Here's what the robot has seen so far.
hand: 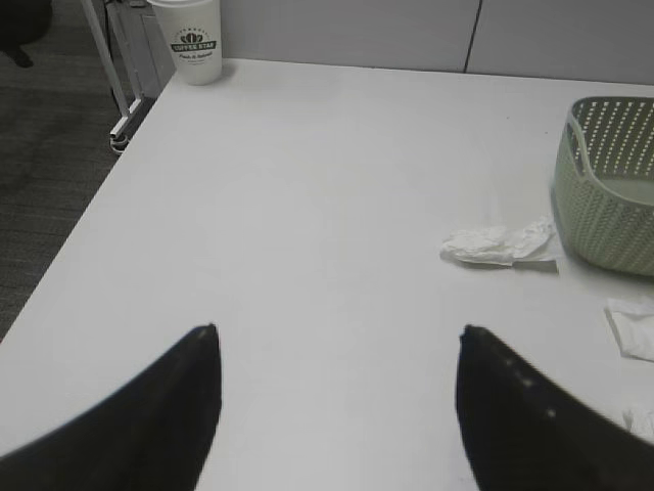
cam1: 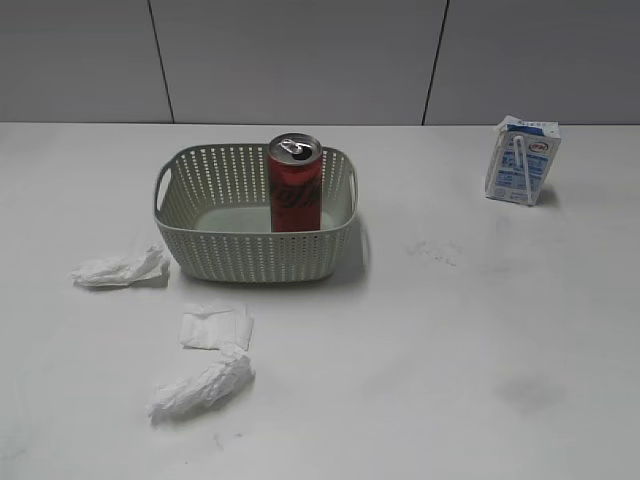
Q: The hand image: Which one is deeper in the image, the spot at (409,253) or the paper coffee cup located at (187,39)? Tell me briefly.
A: Looks like the paper coffee cup located at (187,39).
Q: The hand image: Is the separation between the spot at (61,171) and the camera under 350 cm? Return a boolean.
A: true
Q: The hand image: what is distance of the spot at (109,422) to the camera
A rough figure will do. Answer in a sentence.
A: That's 8 cm.
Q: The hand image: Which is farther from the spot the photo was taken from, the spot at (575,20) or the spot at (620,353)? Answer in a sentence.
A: My answer is the spot at (575,20).
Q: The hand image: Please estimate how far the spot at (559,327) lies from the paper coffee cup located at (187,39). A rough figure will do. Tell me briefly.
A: Roughly 51 cm in a straight line.
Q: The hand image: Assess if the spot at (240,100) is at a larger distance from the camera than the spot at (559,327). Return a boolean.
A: true
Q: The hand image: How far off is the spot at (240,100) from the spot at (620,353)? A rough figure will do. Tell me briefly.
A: About 50 cm apart.
